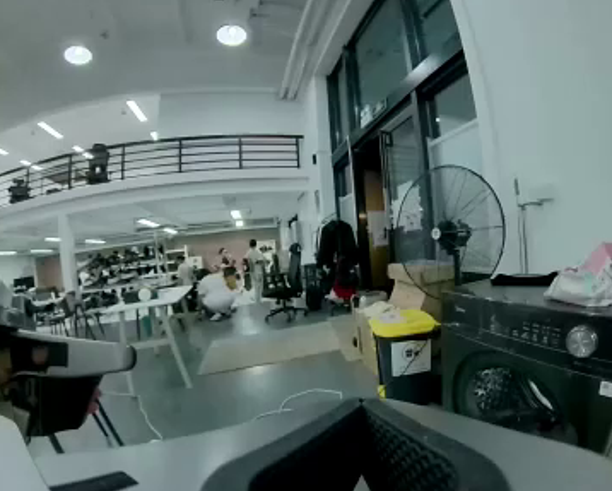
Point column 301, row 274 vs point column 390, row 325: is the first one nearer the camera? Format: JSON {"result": false}
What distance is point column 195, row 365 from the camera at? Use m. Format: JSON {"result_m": 2.46}
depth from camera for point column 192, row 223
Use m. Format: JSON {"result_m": 5.83}
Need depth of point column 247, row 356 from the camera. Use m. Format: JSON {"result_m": 2.56}
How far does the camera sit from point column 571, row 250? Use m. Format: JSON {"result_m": 0.81}
